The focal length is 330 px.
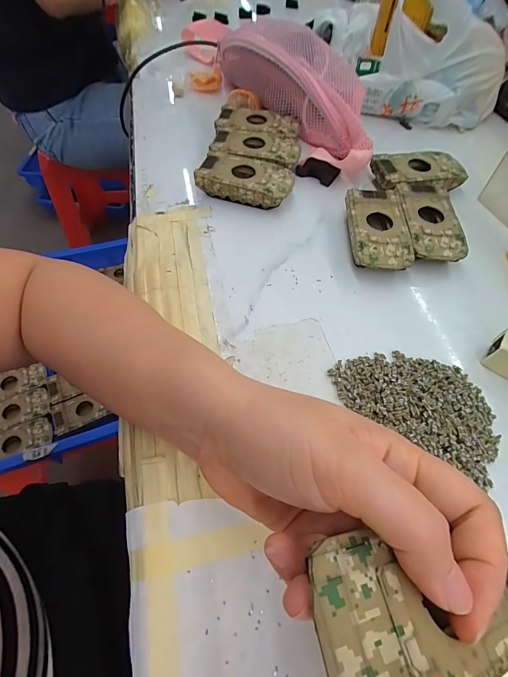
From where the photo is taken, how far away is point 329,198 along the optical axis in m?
0.367

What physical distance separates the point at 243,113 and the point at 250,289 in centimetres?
25.4

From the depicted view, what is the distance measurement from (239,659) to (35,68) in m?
1.071

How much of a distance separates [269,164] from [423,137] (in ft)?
0.822

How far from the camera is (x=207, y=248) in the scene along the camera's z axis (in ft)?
1.045

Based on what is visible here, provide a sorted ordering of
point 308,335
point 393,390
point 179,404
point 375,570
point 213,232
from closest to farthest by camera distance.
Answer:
point 375,570 → point 179,404 → point 393,390 → point 308,335 → point 213,232

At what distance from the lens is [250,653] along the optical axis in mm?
169

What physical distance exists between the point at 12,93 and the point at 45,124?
0.103m

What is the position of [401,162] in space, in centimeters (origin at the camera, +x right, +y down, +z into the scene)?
(15.9, -18.9, 35.8)

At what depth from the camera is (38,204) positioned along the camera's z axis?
1.381 metres

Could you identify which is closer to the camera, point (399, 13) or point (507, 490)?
point (507, 490)

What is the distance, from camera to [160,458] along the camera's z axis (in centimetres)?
21.0

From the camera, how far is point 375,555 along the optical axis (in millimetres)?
114

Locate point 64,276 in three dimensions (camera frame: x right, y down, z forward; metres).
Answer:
(-0.138, -0.046, 0.244)

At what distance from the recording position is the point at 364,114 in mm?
452

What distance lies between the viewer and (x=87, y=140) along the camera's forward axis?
77.5cm

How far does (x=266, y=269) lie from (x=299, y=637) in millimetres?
256

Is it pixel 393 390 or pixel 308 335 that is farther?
pixel 308 335

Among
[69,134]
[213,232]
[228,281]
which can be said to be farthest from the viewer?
[69,134]

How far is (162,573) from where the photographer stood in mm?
183

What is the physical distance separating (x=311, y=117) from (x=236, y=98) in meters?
0.101

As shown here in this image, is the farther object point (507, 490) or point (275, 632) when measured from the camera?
point (507, 490)

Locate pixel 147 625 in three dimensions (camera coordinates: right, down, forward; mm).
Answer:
(-55, 150, 175)
